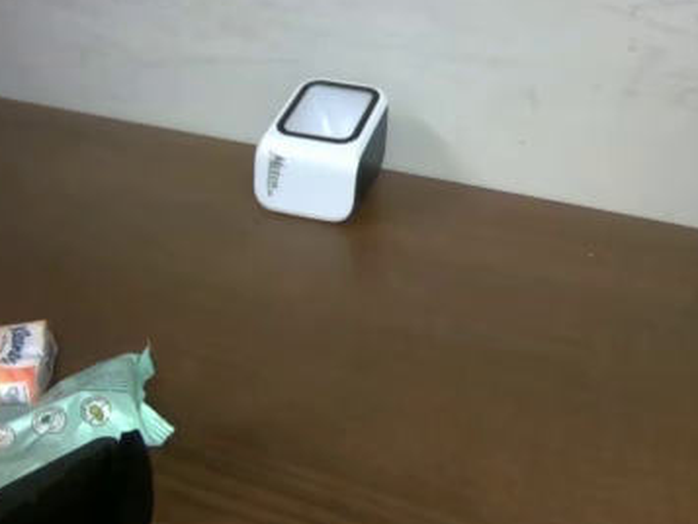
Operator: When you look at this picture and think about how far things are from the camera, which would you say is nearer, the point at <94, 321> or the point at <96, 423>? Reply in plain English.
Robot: The point at <96, 423> is nearer the lens.
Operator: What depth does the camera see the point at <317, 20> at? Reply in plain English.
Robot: 62.2 centimeters.
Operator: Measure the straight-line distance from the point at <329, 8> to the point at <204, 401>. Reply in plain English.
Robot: Around 40.9 centimeters, point to point.
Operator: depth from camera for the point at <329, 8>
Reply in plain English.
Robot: 61.2 centimeters, roughly.
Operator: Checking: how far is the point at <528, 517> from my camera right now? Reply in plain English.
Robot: It's 29.3 centimeters away.
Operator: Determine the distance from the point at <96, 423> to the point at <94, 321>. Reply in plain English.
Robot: Roughly 15.0 centimeters.
